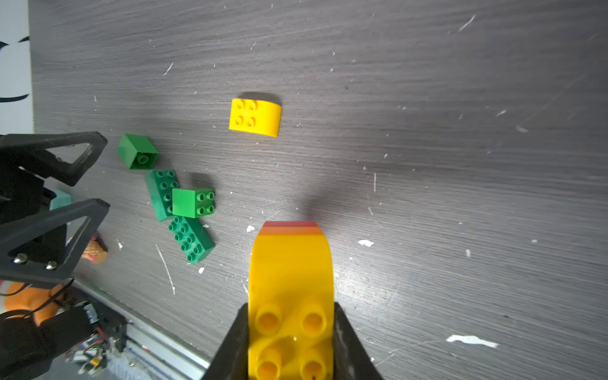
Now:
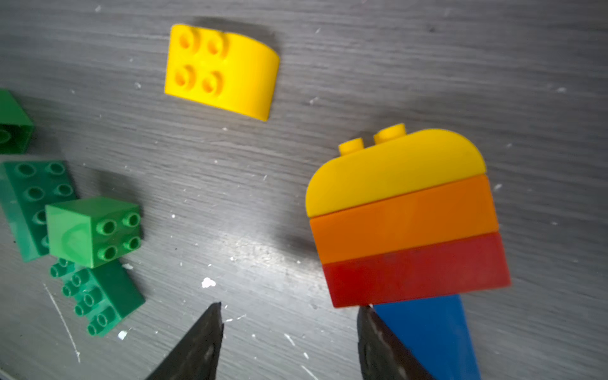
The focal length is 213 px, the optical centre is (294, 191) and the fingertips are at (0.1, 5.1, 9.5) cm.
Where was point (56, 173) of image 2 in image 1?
[171, 176]
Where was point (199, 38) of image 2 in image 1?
[244, 104]
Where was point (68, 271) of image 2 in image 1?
[178, 226]
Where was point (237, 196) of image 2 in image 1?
[264, 177]
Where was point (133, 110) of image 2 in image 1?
[211, 139]
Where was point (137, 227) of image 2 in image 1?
[212, 201]
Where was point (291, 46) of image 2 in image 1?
[286, 101]
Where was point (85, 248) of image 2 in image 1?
[191, 207]
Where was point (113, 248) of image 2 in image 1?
[203, 208]
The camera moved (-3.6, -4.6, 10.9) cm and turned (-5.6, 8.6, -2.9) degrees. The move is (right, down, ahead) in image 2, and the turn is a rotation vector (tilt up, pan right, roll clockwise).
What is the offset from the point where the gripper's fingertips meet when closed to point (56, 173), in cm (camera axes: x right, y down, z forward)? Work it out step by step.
In image 1: (171, 176)
Lens distortion: small
Without the rotation = (171, 176) rotated by (5.6, -8.6, 2.9) degrees = (123, 144)
Shift in x = 123 - 56 = 67 px
Pixels from centre = 123 - 294 = -171 px
Depth = (focal length × move right - pixels from centre × move ahead) / shift = (213 × (-3.6) - (-171) × 10.9) / 67 = (-766.8 - (-1863.9)) / 67 = 1097.1 / 67 = 16.4 cm
Right of the camera = (x - centre x) × depth / focal length = (56 - 294) × 16.4 / 213 = -18.3 cm
Down from the camera = (y - centre y) × depth / focal length = (173 - 191) × 16.4 / 213 = -1.4 cm
Offset = (right, down, depth) - fingertips = (-18.3, -1.4, 16.4) - (0.1, 5.1, 9.5) = (-18.4, -6.5, 6.9) cm
Between the fingers? no
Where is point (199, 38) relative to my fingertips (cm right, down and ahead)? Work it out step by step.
In image 1: (244, 104)
Lens distortion: small, but non-square pixels can throw off triangulation
Depth by eye ≈ 10.3 cm
Right of the camera ≈ -4.6 cm
Down from the camera ≈ -6.9 cm
Offset = (right, down, depth) - fingertips = (-4.6, -6.9, 10.3) - (0.1, 5.1, 9.5) = (-4.7, -12.0, 0.8) cm
Between the fingers? no
